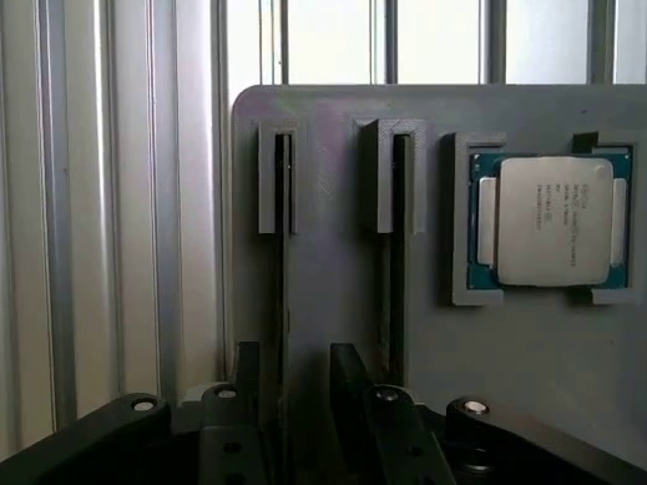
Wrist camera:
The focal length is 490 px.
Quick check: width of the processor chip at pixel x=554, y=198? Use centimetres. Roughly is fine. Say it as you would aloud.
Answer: four centimetres
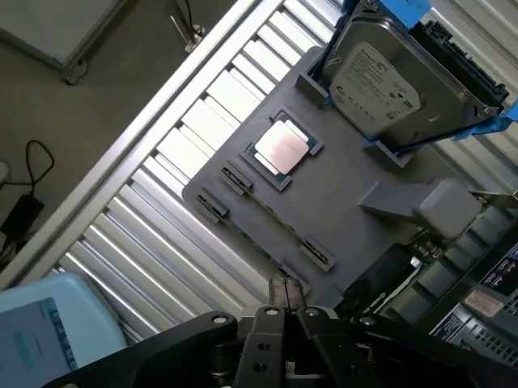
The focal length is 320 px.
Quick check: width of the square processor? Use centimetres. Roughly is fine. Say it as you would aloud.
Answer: four centimetres
